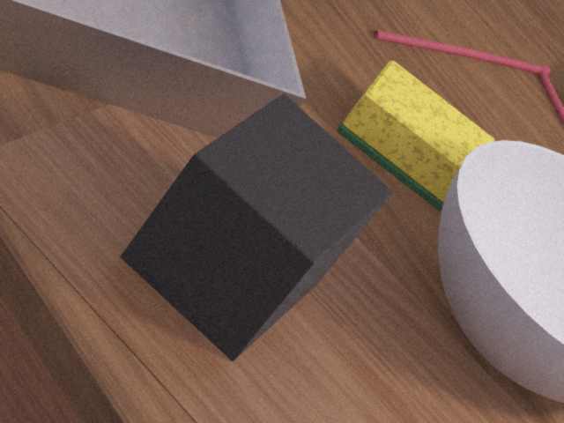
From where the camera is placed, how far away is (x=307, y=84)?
115.0cm

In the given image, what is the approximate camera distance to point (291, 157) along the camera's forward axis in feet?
3.026

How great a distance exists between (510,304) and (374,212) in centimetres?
9.5

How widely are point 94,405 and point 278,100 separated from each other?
206 millimetres

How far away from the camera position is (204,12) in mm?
1133

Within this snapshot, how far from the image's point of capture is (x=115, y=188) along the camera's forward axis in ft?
3.164

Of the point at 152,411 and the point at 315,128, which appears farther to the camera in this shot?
the point at 315,128

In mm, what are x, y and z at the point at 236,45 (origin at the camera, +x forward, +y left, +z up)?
(1127, 30, 109)

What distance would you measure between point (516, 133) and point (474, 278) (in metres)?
0.300

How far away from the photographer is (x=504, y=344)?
982 mm

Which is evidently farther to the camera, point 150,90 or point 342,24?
point 342,24

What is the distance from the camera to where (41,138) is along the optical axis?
959 mm

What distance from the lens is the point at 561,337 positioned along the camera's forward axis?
109.7cm

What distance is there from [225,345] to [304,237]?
0.080 m

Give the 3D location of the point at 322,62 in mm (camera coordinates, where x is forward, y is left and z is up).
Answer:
(1179, -28, 103)

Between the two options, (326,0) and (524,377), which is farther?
(326,0)

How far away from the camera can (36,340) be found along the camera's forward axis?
88.4 cm
